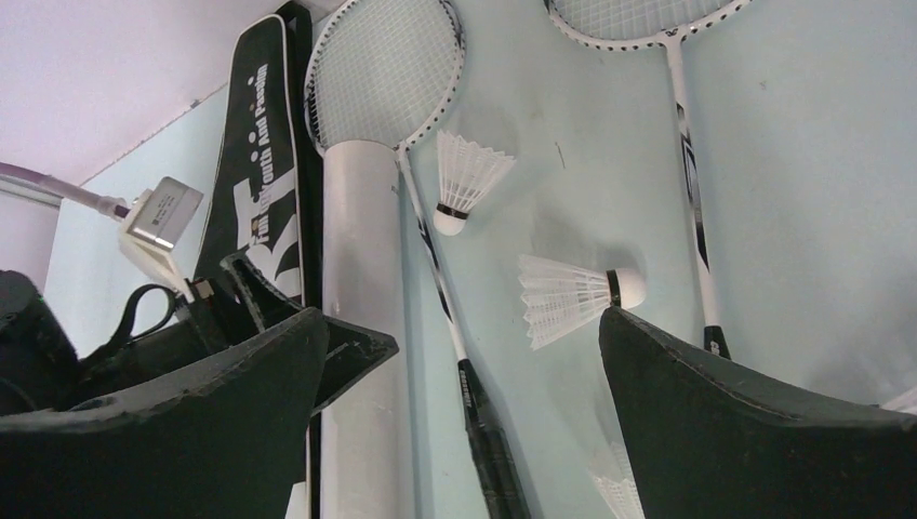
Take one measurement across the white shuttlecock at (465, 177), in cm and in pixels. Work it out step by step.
Actual size ≈ 7.6 cm
Opposite edges: (445, 233), (478, 144)
Apparent size = √((478 - 445)² + (233 - 144)²) = 95 px
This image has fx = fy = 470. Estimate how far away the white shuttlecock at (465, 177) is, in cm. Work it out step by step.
Distance from the camera = focal length × actual size / apparent size = 470 × 7.6 / 95 = 37.6 cm
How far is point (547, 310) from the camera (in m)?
0.314
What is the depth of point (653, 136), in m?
0.330
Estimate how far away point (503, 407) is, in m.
0.331
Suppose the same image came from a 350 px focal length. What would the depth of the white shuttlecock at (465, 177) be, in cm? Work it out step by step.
Distance from the camera = focal length × actual size / apparent size = 350 × 7.6 / 95 = 28.0 cm
